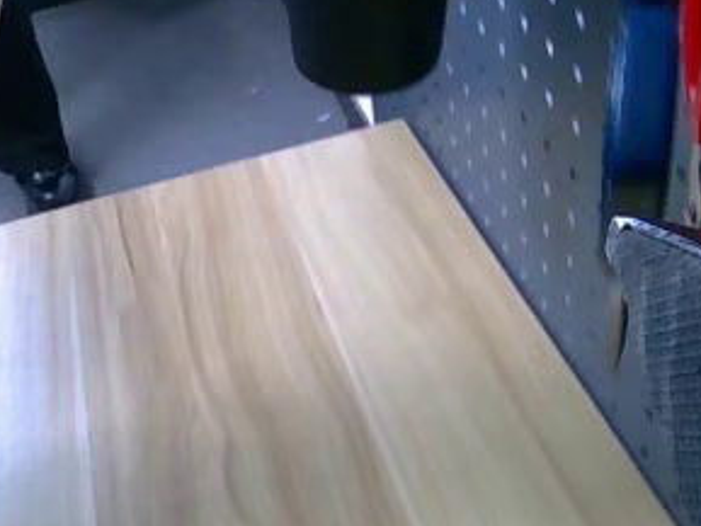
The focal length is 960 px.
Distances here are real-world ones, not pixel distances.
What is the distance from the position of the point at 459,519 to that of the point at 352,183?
10.03 inches

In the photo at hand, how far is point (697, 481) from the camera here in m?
0.097

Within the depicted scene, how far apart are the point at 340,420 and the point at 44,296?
0.210 m

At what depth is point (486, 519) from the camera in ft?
1.410

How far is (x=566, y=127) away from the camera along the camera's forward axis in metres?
0.417

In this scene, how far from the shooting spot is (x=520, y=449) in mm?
455

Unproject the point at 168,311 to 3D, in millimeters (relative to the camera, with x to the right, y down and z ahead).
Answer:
(-106, 28, 548)

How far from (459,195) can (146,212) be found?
0.201 m

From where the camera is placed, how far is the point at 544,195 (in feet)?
1.530

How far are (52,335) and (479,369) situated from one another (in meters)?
0.242

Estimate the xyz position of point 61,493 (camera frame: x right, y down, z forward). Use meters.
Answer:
(-0.141, 0.112, 0.460)

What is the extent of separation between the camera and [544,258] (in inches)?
19.28

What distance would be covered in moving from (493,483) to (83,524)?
0.188m

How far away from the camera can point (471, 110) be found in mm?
533

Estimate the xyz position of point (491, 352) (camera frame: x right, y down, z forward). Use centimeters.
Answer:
(6.8, 4.4, 50.0)

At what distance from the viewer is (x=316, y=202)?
61.1 cm

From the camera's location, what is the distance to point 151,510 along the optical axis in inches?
17.59
